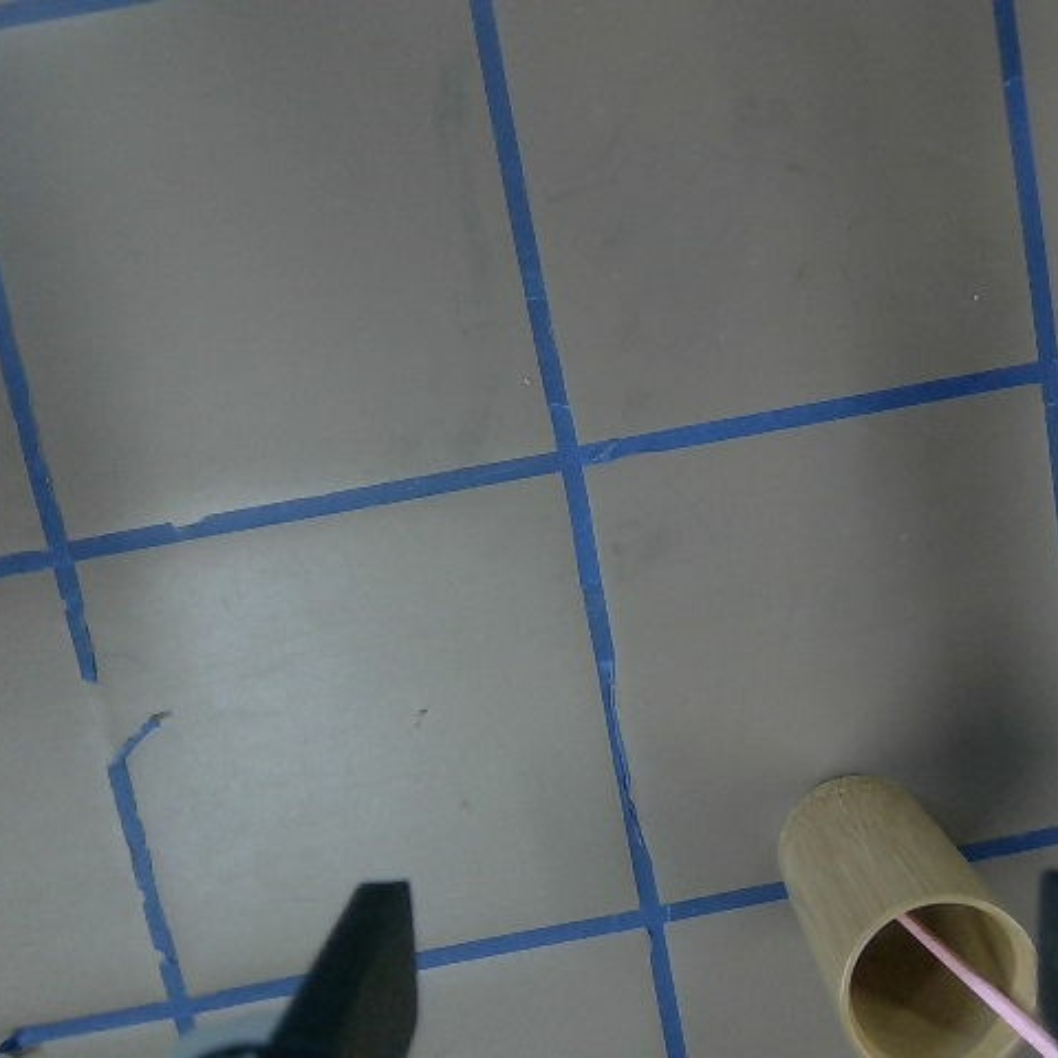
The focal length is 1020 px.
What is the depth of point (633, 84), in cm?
47.0
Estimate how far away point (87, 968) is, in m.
0.515
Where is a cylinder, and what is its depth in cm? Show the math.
Location: (867, 860)
Edges: (816, 962), (986, 889)
Size in the image = sqrt((986 - 816)**2 + (962 - 889)**2) = 185 px
True size ~ 7.8 cm
Depth = focal length * true size / size in the image = 1020 * 7.8 / 185 = 43.0 cm
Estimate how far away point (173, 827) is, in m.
0.507
